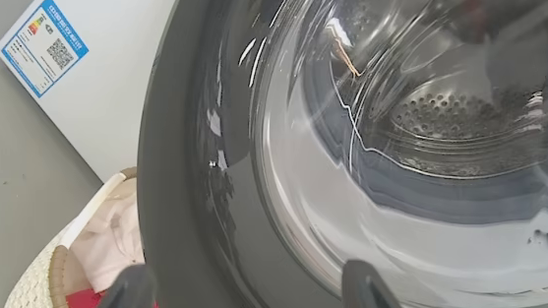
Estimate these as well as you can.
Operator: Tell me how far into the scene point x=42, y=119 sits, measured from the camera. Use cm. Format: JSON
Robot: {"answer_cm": 62.1}
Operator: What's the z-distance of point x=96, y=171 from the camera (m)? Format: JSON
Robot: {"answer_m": 0.622}
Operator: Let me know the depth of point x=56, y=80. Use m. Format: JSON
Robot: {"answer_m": 0.574}
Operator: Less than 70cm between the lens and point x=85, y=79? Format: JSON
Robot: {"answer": true}
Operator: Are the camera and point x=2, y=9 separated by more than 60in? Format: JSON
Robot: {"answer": false}
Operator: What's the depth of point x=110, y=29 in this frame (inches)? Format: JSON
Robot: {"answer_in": 20.5}
